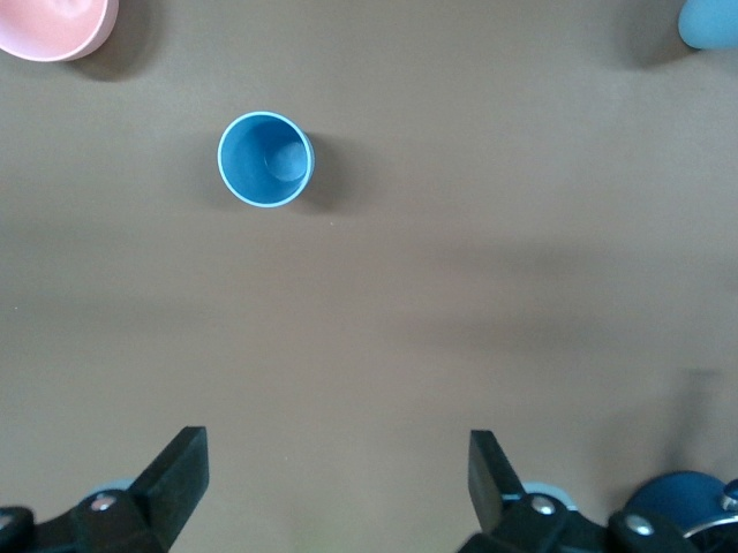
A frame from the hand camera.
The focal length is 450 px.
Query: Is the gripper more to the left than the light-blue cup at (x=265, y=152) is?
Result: nope
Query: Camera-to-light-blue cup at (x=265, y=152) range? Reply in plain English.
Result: The camera is separated from the light-blue cup at (x=265, y=152) by 47.2 centimeters.
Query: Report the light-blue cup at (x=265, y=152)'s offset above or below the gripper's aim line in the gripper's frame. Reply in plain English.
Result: Looking through the wrist camera, the vertical separation between the gripper's forward line and the light-blue cup at (x=265, y=152) is 15.6 centimeters up.
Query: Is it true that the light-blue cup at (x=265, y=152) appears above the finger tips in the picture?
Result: Yep.
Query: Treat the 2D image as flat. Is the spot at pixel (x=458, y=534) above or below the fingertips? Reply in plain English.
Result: The spot at pixel (x=458, y=534) appears below the fingertips in the 2D image.
